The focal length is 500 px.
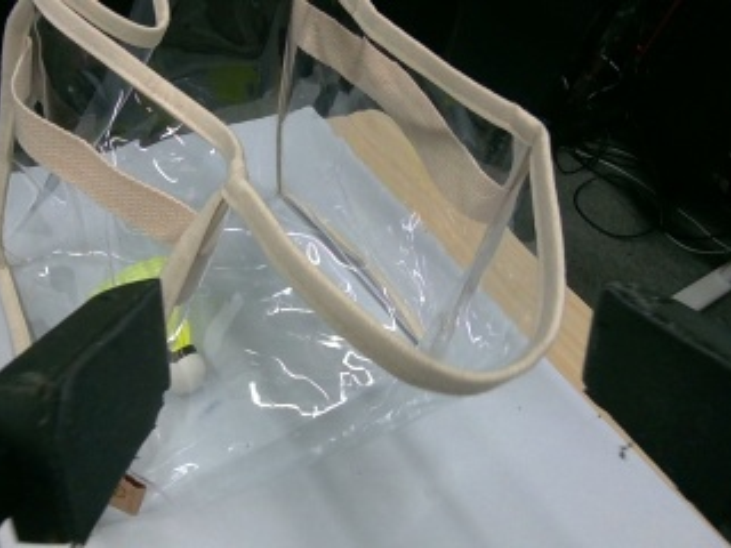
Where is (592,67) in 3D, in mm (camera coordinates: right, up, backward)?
(709, 647, -1590)

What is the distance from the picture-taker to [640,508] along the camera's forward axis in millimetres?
321

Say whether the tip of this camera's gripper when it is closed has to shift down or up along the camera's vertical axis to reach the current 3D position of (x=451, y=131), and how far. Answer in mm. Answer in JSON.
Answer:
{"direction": "up", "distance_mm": 77}

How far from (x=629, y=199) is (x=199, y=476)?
1677mm

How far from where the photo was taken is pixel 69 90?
23.2 centimetres

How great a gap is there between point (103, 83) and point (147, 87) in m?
0.053

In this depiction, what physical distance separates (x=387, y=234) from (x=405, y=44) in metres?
0.224

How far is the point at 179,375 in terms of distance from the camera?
12.35 inches

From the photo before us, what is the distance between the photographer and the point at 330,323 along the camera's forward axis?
0.133 meters

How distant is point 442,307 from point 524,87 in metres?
1.345

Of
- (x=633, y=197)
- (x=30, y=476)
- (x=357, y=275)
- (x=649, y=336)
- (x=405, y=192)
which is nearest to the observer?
(x=30, y=476)

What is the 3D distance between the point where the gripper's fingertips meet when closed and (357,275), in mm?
282

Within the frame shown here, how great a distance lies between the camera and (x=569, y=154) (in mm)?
1726

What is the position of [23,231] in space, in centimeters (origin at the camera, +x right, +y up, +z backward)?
(-23.1, 2.8, -32.0)

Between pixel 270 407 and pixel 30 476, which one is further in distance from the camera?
pixel 270 407

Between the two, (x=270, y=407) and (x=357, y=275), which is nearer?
(x=270, y=407)

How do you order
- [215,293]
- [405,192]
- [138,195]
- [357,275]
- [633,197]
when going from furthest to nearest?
[633,197] > [405,192] > [357,275] > [215,293] > [138,195]

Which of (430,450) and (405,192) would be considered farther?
(405,192)

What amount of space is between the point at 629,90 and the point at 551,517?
172.7 cm

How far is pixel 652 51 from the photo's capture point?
5.137 ft

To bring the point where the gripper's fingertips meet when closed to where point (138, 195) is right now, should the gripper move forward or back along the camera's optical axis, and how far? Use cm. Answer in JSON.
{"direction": "forward", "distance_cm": 9.0}

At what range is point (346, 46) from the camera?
291mm

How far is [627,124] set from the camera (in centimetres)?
174.0

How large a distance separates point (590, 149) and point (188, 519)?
5.967ft

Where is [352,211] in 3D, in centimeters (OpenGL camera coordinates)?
(-1.2, 5.6, -44.6)

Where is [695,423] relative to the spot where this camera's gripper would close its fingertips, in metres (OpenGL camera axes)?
(0.045, -0.015, 0.040)

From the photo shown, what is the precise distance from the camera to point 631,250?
1480mm
